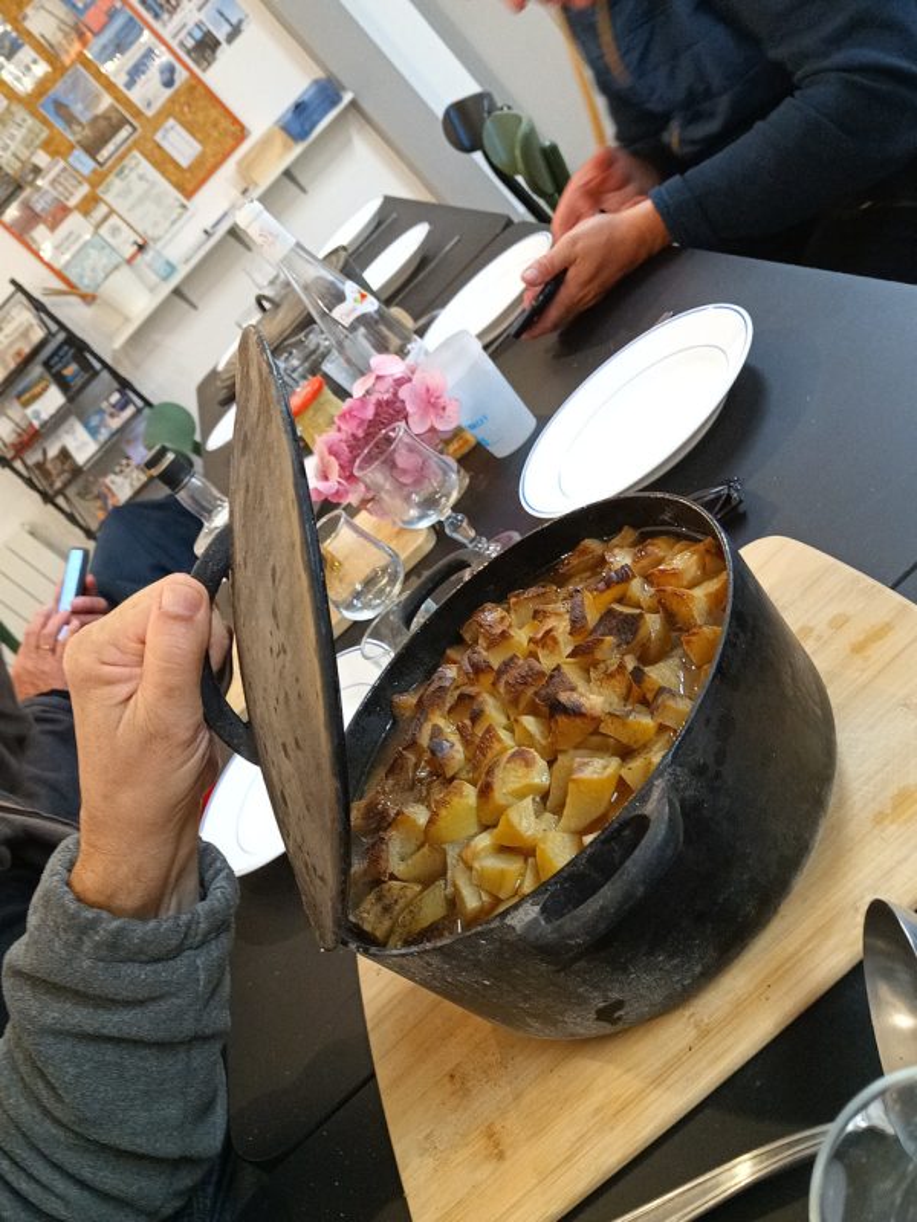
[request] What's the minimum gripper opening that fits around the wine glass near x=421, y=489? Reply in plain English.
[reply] The width of the wine glass near x=421, y=489 is 6.7 centimeters.
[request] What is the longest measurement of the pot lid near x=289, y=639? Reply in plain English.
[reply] The estimate for the length of the pot lid near x=289, y=639 is 30.2 centimeters.
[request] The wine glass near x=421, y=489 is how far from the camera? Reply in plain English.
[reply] The depth of the wine glass near x=421, y=489 is 118.4 centimeters.
